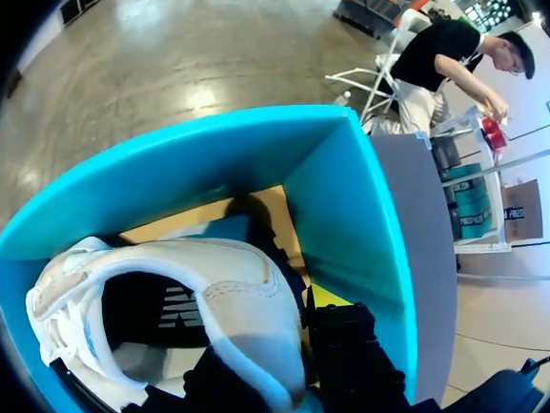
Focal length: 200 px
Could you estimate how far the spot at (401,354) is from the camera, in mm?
80 millimetres.

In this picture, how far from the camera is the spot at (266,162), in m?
0.131 metres.

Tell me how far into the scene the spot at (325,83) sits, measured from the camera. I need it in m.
1.264 metres.

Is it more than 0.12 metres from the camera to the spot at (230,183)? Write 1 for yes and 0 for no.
1

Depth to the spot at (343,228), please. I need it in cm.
11.9 centimetres.

